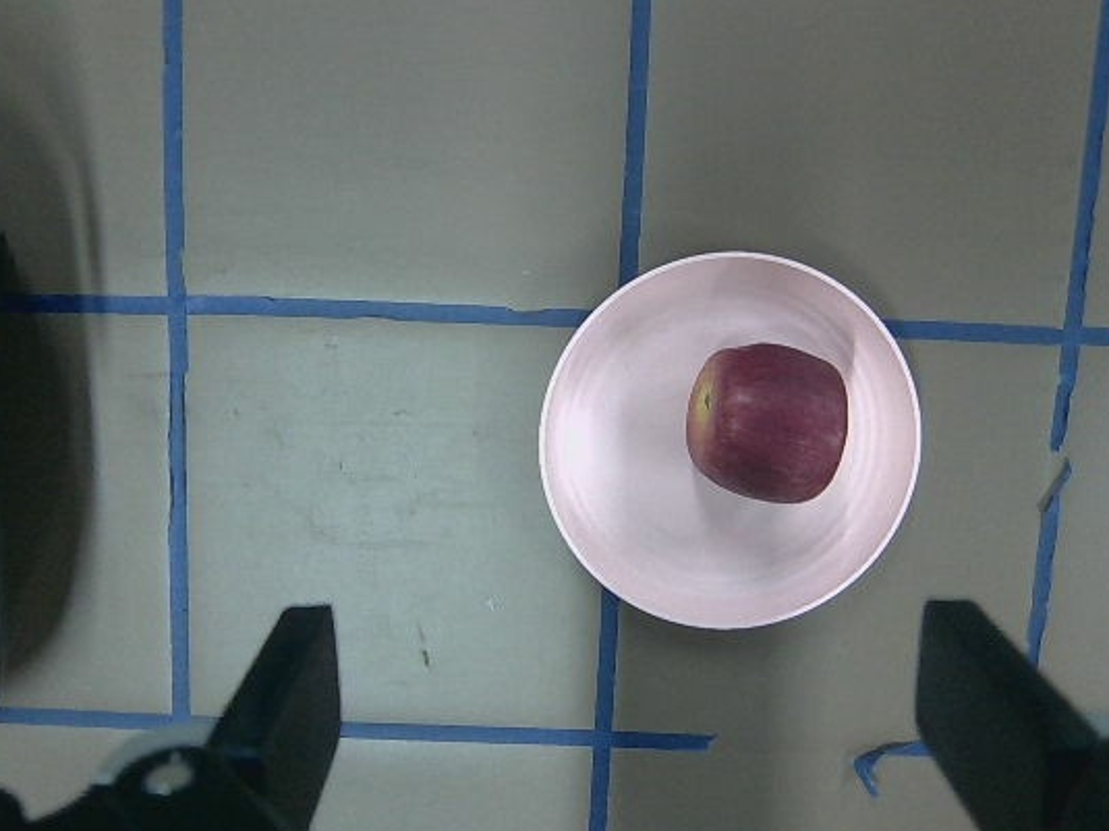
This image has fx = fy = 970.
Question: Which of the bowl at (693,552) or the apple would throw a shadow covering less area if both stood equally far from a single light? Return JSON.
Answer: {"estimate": "the apple"}

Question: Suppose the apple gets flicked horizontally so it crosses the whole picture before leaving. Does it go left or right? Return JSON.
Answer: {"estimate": "left"}

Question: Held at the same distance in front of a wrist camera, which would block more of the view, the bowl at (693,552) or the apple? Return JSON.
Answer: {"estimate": "the bowl"}

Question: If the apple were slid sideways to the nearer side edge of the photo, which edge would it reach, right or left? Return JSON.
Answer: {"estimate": "right"}

